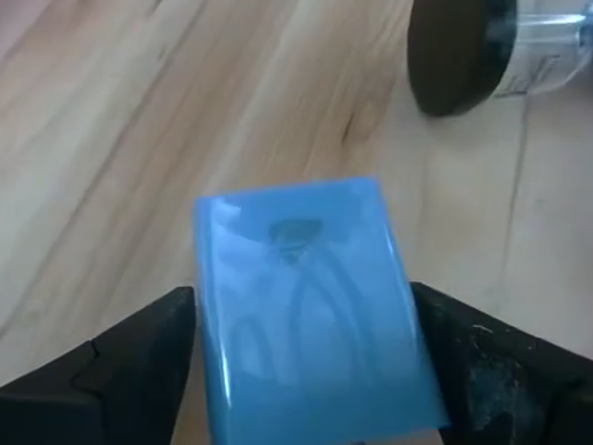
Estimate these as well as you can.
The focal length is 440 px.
If you walked around to the far side and faced the camera, would the blue block near (320, 374) be on your right or left relative to the black cap near (463, 12)?
Options: right | left
Answer: right
Which side of the image centre has room free of the black cap near (463, 12), right or left?
Options: right | left
Answer: left
If the image is revealed gradually from the bottom up, which of the blue block near (320, 374) or the black cap near (463, 12) appears last?
Options: the blue block | the black cap
Answer: the black cap
